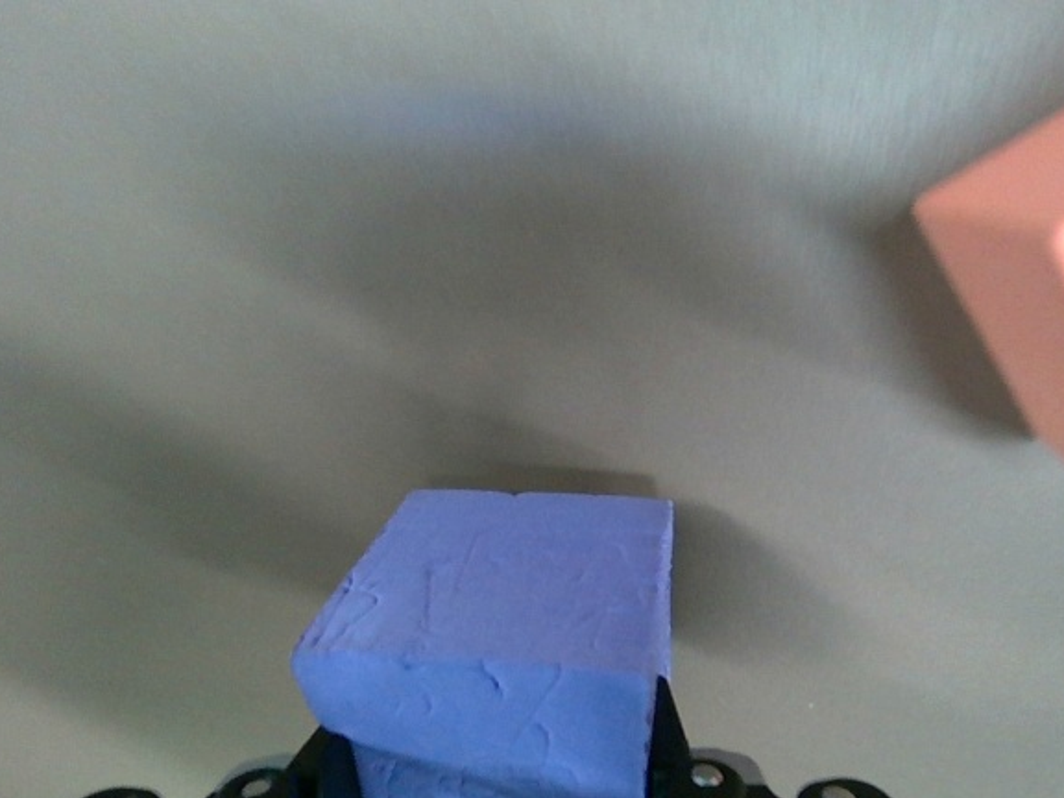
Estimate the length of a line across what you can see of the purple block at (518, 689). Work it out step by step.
Actual size ≈ 6.0 cm
Edges: (301, 686), (652, 692)
Apparent size = sqrt((652 - 301)^2 + (692 - 686)^2) = 351 px
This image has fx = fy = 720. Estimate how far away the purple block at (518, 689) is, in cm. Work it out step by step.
Distance from the camera = focal length * actual size / apparent size = 720 * 6.0 / 351 = 12.3 cm
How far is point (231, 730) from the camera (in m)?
0.234
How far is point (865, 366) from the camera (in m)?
0.151
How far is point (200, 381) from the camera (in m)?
0.185
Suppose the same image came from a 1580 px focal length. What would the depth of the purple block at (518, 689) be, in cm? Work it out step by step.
Distance from the camera = focal length * actual size / apparent size = 1580 * 6.0 / 351 = 27.0 cm
